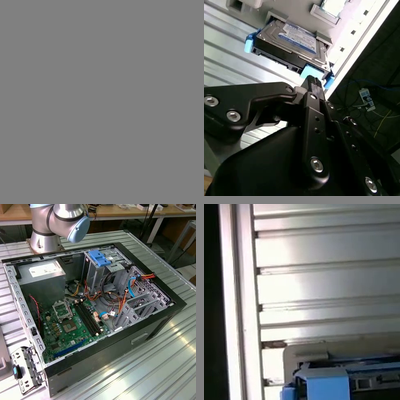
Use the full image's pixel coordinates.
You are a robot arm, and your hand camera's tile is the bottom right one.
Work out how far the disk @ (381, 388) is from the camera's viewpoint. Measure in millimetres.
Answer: Approx. 213 millimetres.
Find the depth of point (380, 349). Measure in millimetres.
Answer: Approx. 364 millimetres.
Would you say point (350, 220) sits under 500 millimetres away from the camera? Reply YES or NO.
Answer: YES.
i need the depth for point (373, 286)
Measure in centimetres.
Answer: Approx. 37.3 centimetres.
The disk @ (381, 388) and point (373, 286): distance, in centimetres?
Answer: Approx. 17.7 centimetres.
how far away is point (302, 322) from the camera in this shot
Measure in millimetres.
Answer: Approx. 376 millimetres.
